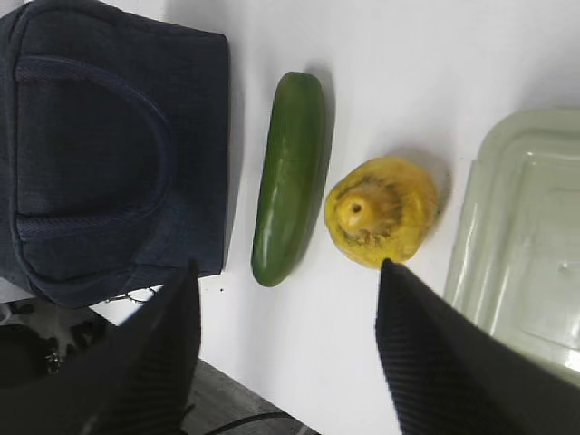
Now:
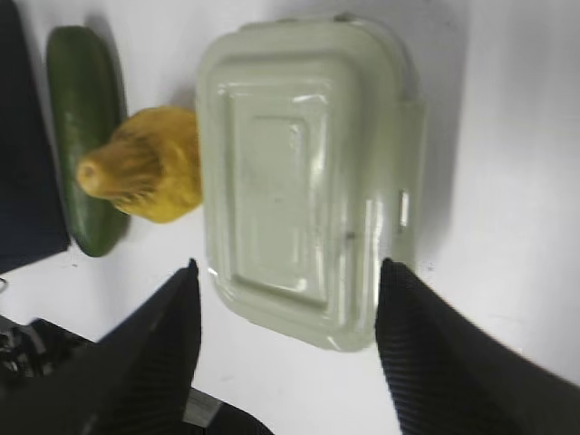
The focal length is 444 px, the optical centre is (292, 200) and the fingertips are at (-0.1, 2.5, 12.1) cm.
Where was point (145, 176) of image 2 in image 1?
[391, 221]
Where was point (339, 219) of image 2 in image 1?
out of view
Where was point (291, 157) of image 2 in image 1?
out of view
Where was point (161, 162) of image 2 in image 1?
[402, 211]
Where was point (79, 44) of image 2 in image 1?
[309, 90]
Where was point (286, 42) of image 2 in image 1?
out of view
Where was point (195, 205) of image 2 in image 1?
[409, 256]
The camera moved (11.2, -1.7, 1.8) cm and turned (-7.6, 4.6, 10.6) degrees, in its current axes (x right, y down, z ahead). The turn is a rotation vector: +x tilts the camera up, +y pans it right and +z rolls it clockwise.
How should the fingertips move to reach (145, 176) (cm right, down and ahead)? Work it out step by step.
In image 1: (391, 221)
Lens distortion: small
Without the rotation = (391, 221) rotated by (7.6, -4.6, -10.6) degrees = (351, 147)
Shift in x = 351 - 145 = 206 px
Pixels from centre = 351 - 292 = 59 px
Depth = (focal length * move right - pixels from centre * move ahead) / shift = (444 * 11.2 - 59 * 1.8) / 206 = (4972.8 - 106.2) / 206 = 4866.6 / 206 = 23.6 cm
Right of the camera = (x - centre x) * depth / focal length = (145 - 292) * 23.6 / 444 = -7.8 cm
Down from the camera = (y - centre y) * depth / focal length = (176 - 200) * 23.6 / 444 = -1.3 cm
From the fingertips = (right, down, depth) - fingertips = (-7.8, -1.3, 23.6) - (-0.1, 2.5, 12.1) = (-7.7, -3.8, 11.5) cm
Between the fingers? no
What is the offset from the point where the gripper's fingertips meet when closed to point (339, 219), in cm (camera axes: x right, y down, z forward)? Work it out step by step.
In image 1: out of view, so can't triangulate
Estimated depth ~ 17.3 cm
Right of the camera = (x - centre x) * depth / focal length = (339 - 292) * 17.3 / 444 = 1.8 cm
Down from the camera = (y - centre y) * depth / focal length = (219 - 200) * 17.3 / 444 = 0.7 cm
From the fingertips = (right, down, depth) - fingertips = (1.8, 0.7, 17.3) - (-0.1, 2.5, 12.1) = (1.9, -1.8, 5.2) cm
Between the fingers? no
